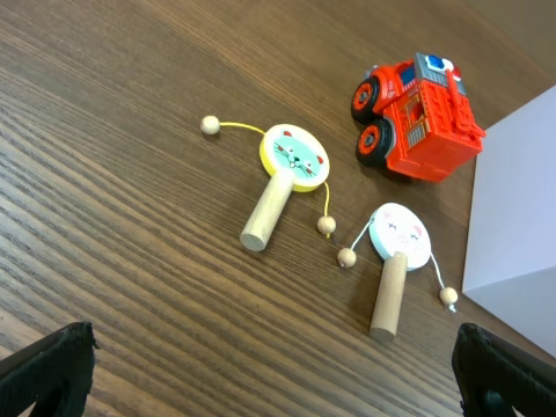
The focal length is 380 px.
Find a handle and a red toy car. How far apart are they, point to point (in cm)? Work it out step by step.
Handle: at (266, 213), depth: about 21.2 cm
Red toy car: at (421, 134), depth: about 24.1 cm
Gap in the image plane: about 11.1 cm
Depth gap = 24.1 - 21.2 = 2.9 cm
Total distance = sqrt(gap in the image plane^2 + depth gap^2) = sqrt(11.1^2 + 2.9^2) = 11.5 cm
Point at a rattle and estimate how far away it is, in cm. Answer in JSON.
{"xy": [400, 239], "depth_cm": 25.9}
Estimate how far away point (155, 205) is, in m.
0.204
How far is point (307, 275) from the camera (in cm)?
22.7
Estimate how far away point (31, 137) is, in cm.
19.0
